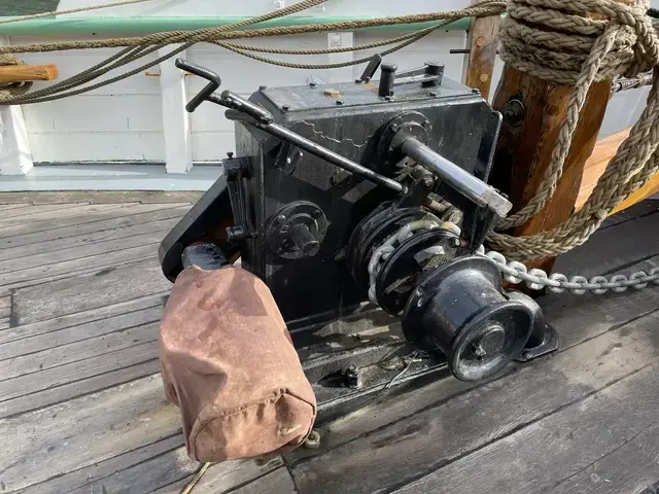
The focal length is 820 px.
| viewer distance to point (355, 402) | 2.3 m |
| the varnished wooden post at pixel (540, 141)-the worn canvas bag closer to camera | The worn canvas bag |
| depth at point (22, 419) | 2.4 m |
